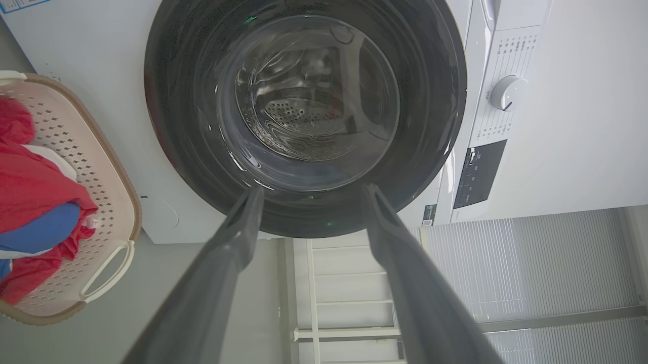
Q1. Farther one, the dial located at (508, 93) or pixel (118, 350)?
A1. pixel (118, 350)

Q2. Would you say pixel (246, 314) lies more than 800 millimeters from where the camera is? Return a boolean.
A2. true

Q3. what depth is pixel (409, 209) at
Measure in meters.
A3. 0.548 meters

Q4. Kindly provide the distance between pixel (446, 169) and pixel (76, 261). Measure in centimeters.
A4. 68.3 centimeters

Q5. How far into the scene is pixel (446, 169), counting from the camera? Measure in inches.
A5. 19.5 inches

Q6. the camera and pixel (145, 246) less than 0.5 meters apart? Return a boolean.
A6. false

